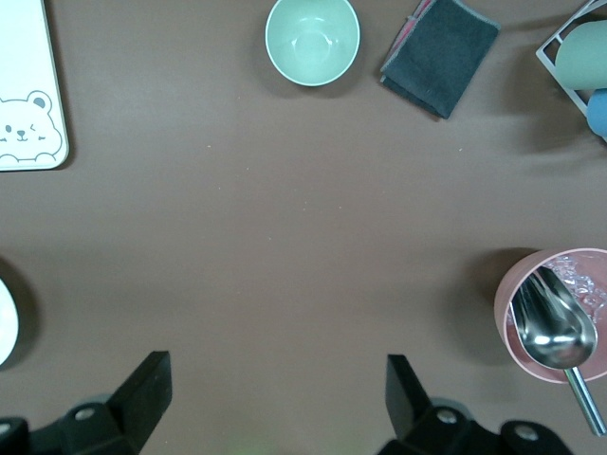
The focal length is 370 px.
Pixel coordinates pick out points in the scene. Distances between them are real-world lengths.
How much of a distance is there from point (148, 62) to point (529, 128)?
56.3 centimetres

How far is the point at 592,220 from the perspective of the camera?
56.2cm

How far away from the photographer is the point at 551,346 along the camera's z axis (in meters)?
0.52

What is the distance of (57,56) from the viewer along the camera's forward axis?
52.0cm

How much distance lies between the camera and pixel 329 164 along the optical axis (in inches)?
21.58

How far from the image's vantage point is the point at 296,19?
0.50m

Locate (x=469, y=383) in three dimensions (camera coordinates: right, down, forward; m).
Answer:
(0.278, 0.262, 0.617)

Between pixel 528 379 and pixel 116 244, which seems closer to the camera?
pixel 116 244

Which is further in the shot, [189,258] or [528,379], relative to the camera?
[528,379]

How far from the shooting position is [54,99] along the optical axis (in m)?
0.53

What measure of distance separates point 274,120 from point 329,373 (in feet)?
1.37

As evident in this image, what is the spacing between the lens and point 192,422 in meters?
0.64

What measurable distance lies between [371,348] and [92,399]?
48.7cm

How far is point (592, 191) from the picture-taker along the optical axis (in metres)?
0.55

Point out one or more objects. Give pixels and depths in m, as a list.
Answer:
- green bowl [312,41]: 0.506 m
- folded dark cloth [440,52]: 0.502 m

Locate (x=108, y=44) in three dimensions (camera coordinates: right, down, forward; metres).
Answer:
(-0.281, -0.263, 0.517)

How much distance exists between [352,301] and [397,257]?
4.01 inches

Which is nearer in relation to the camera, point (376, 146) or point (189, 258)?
point (376, 146)
